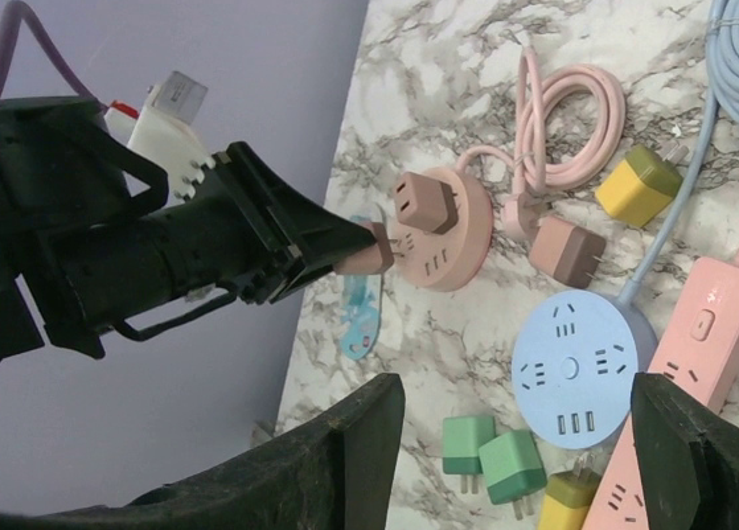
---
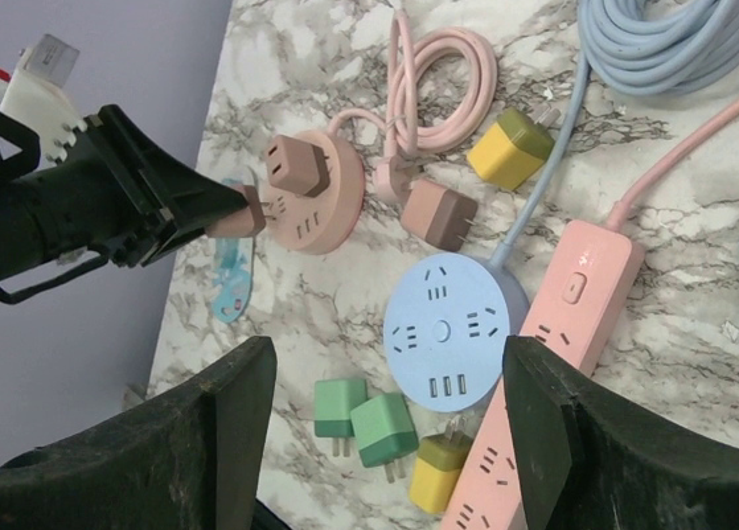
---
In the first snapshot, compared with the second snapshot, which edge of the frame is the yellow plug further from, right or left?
left
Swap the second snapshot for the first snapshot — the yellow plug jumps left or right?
right
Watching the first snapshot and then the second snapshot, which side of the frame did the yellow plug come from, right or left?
right
